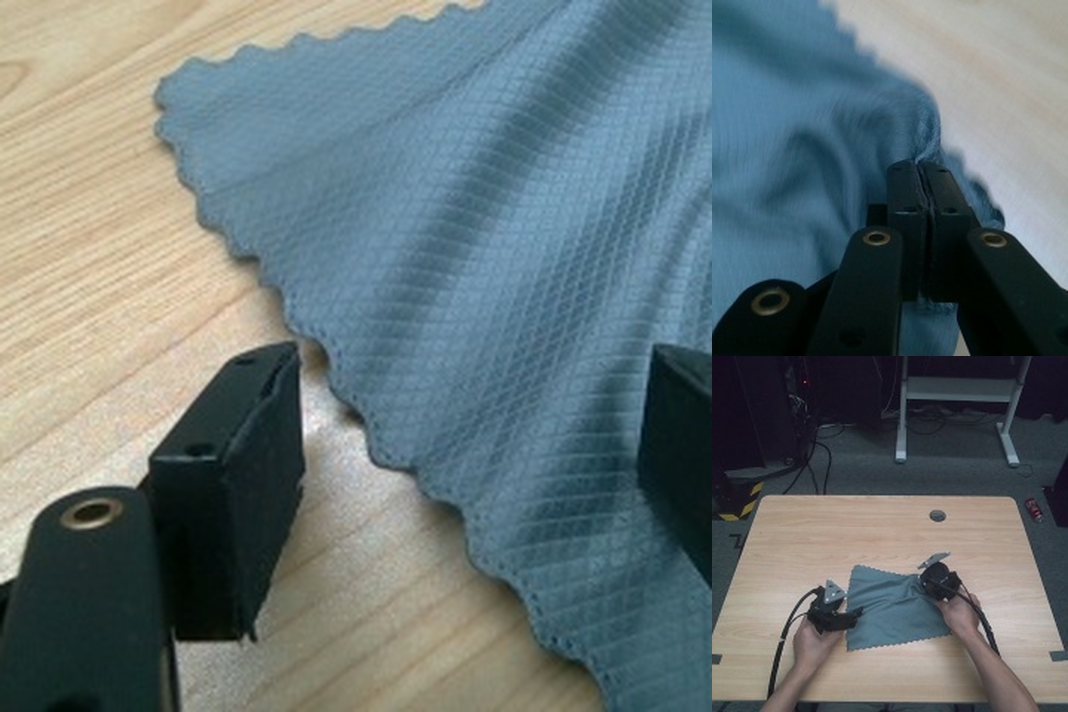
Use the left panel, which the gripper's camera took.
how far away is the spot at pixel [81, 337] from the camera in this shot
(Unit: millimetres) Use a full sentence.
Looking through the camera, the spot at pixel [81, 337] is about 126 millimetres away.
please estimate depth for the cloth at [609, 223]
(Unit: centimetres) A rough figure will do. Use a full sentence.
The camera is separated from the cloth at [609, 223] by 13 centimetres.
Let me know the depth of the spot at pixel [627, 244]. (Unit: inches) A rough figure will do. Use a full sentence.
In this image, the depth of the spot at pixel [627, 244] is roughly 5 inches.
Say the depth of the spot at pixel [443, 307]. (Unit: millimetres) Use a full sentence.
From the lens, the spot at pixel [443, 307] is about 106 millimetres away.
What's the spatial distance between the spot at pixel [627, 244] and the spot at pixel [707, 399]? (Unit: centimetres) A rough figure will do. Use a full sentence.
Taking depth into account, the spot at pixel [627, 244] and the spot at pixel [707, 399] are 6 centimetres apart.
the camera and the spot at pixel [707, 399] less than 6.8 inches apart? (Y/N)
Y
